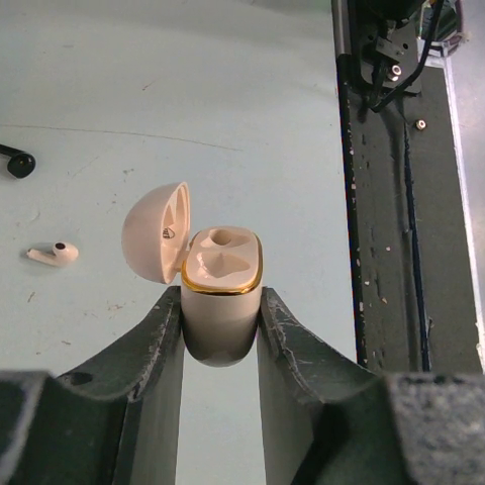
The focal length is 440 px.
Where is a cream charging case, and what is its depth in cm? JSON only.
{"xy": [218, 262], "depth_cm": 11.7}
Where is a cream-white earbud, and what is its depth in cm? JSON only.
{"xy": [64, 257], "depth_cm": 28.5}
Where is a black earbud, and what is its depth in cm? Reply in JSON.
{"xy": [22, 161], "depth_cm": 29.1}
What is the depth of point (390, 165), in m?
0.39
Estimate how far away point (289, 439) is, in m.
0.08
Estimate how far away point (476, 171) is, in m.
0.43
